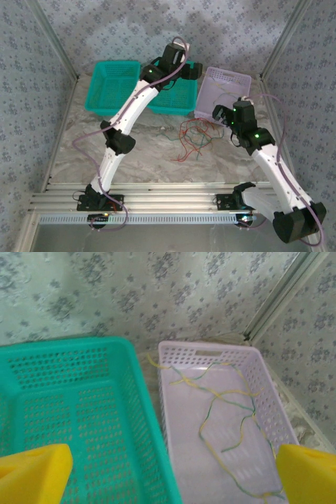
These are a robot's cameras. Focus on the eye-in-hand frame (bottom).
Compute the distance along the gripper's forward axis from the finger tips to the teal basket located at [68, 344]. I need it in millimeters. About 289 mm.
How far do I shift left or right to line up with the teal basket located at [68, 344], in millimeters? 189 mm to the left, approximately.
